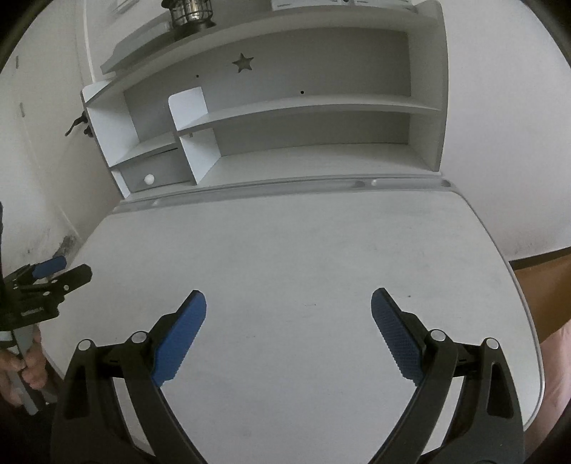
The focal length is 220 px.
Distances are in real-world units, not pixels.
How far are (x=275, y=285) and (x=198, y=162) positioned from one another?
0.35 meters

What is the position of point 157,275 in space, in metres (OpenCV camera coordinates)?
(-0.173, 0.060, 0.258)

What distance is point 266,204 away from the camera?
1.108 feet

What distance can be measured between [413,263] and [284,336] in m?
0.16

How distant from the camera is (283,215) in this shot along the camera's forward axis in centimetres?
30.8

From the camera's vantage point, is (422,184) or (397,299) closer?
(397,299)

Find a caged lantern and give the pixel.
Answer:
[190,14]

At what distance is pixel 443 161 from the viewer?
0.32 metres

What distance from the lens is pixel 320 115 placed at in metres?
0.44

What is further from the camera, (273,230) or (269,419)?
(273,230)

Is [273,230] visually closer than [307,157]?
Yes

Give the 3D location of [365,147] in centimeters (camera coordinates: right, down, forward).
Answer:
(18.3, -18.8, 44.6)

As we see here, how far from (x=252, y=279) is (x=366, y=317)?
12.5cm

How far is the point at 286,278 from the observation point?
8.94 inches

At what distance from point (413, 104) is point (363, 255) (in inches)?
11.43

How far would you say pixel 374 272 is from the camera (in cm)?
21.2

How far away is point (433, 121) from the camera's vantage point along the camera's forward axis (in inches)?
11.91

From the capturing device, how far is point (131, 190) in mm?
486
